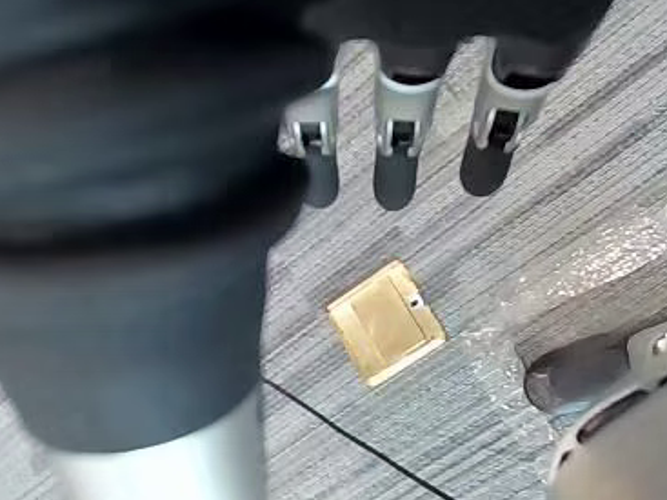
Where in the image do you see the brass floor plate, and how far from the camera (in inches)? Answer: (388,322), 25 inches
